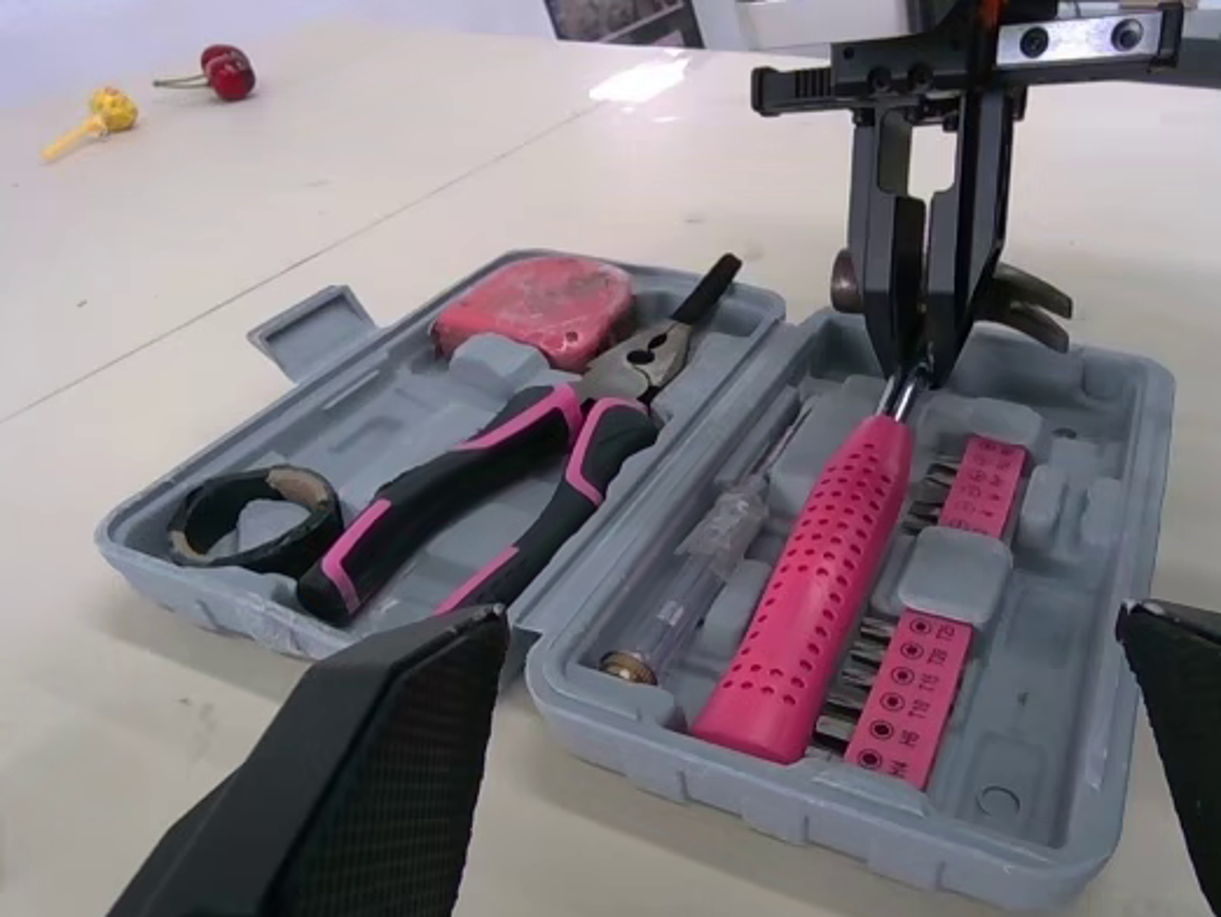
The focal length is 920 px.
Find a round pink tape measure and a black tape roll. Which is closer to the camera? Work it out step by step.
Round pink tape measure: at (534, 302), depth ≈ 32.1 cm
Black tape roll: at (195, 525), depth ≈ 23.4 cm
Depths: 23.4 < 32.1
Answer: black tape roll
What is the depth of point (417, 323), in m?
0.32
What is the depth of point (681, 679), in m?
0.21
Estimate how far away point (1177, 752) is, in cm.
9.2
